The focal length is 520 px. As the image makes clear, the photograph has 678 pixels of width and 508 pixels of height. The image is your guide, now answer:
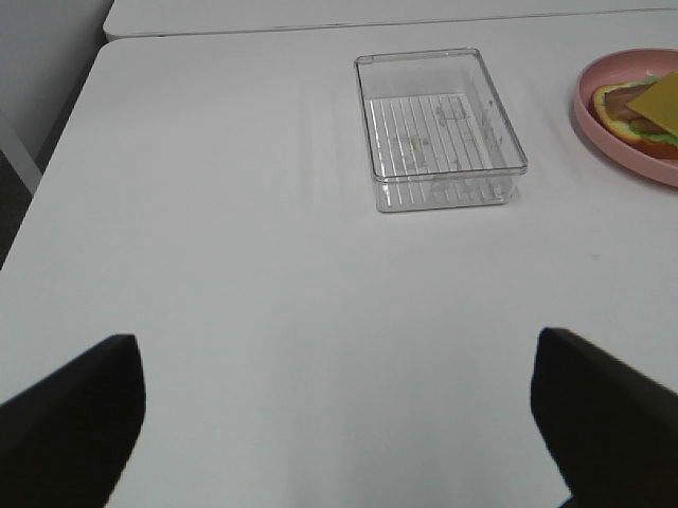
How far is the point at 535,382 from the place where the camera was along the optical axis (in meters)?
0.120

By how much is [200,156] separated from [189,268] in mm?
144

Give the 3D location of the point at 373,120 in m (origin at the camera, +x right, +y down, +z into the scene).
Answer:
(0.040, -0.120, 0.569)

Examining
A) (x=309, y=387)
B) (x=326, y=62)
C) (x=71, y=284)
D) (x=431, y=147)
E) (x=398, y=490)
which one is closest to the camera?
(x=398, y=490)

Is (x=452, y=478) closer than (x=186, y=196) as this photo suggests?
Yes

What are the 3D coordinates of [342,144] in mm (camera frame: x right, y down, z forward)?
(6, -90, 545)

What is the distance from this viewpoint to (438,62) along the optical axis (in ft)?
1.877

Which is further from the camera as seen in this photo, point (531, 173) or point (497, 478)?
point (531, 173)

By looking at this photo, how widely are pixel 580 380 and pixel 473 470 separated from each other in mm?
265

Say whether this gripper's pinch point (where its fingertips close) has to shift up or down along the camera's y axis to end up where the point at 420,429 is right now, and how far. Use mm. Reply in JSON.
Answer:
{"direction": "down", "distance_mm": 101}

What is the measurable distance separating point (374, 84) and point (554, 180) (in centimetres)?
21.9

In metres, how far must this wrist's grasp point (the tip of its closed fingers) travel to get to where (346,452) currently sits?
0.249

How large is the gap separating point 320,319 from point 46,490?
0.329 metres

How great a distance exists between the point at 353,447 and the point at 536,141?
1.183 feet

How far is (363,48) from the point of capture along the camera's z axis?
2.178ft

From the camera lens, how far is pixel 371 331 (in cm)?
39.9

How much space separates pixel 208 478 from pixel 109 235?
0.239 meters

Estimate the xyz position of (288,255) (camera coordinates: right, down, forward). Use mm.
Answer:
(-42, 22, 451)

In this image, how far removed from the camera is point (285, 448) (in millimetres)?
346

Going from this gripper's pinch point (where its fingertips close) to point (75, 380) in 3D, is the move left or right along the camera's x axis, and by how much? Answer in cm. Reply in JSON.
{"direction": "left", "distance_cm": 4.6}

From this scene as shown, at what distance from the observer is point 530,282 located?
426mm

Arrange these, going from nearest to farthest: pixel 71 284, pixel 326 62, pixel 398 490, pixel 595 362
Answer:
pixel 595 362
pixel 398 490
pixel 71 284
pixel 326 62

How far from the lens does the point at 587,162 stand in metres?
0.516

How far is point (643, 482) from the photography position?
8.3 cm

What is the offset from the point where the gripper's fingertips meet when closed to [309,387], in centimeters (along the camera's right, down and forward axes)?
(-1.9, 8.0, 25.1)

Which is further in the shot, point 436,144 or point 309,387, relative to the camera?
point 436,144

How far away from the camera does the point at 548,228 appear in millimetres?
464
